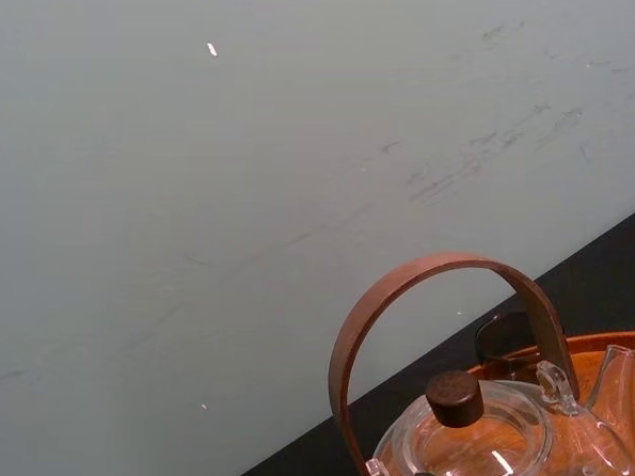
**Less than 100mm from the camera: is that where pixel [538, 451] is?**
No.

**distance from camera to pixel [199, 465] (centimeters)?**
36.8cm.

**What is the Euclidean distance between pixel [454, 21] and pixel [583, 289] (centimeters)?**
27.9cm.

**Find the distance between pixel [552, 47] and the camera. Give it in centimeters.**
43.5cm.

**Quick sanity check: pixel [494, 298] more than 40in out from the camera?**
No.

